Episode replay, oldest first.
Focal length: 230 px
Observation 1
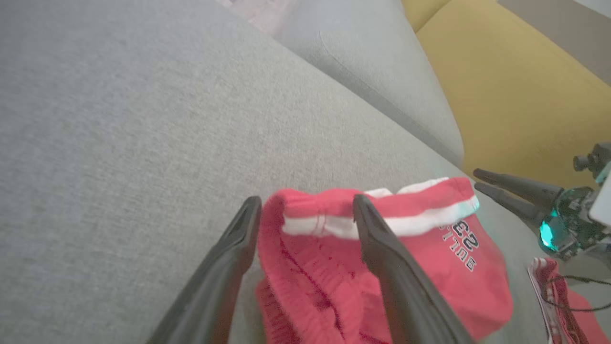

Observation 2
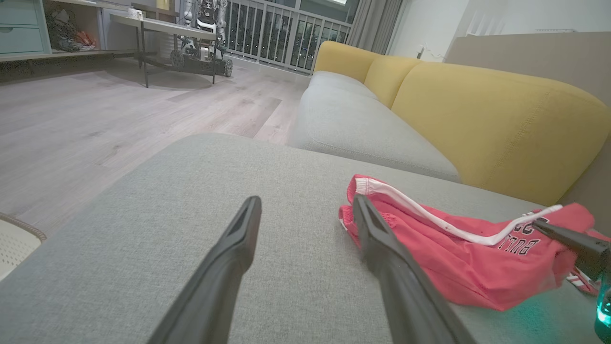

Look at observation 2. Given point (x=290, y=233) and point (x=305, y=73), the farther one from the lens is point (x=305, y=73).
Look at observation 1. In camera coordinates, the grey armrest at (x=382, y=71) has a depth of 21 in.
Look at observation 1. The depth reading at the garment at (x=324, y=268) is 5 in.
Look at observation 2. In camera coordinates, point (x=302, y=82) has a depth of 148 in.
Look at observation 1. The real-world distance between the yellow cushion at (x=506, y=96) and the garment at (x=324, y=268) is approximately 35 in.
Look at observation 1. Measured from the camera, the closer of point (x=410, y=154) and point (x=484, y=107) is point (x=410, y=154).
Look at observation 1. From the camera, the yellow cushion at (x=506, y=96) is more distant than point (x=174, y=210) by 22 in.
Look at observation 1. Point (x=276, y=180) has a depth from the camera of 7 in.
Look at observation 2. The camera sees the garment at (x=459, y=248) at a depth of 11 in.
